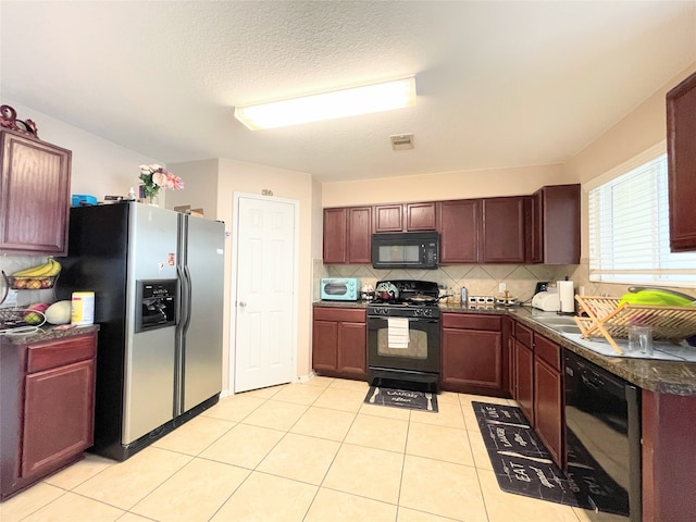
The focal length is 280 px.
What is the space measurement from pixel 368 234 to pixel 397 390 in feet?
6.08

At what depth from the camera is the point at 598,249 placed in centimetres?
247

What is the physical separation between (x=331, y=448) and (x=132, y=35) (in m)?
2.74

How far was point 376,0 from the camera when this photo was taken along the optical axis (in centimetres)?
123

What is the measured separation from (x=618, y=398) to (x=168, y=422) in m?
2.84

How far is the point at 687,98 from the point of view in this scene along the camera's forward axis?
3.91 ft

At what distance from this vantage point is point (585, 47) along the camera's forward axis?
1.45m

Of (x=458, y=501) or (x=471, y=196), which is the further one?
(x=471, y=196)

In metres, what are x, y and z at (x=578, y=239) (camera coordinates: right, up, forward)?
(2.19, 0.20, 2.70)

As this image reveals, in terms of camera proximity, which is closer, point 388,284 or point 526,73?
point 526,73

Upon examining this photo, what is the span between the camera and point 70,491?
1.64 metres

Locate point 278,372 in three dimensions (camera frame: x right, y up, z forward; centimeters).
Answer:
(-77, -125, 318)

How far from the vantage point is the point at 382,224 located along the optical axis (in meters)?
3.57

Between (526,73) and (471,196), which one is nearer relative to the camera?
(526,73)

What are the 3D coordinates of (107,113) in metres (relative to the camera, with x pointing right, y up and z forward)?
(-1.81, 1.11, 2.13)

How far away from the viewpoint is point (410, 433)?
2.25 meters

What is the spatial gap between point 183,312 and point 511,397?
3.19m

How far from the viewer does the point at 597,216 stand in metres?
2.49

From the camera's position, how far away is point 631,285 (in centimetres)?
205

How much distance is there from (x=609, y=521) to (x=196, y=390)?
9.05 feet

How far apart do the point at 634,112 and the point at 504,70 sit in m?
1.18

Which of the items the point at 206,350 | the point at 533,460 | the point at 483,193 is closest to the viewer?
the point at 533,460

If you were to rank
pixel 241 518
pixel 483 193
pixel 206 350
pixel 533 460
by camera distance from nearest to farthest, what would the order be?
pixel 241 518 → pixel 533 460 → pixel 206 350 → pixel 483 193
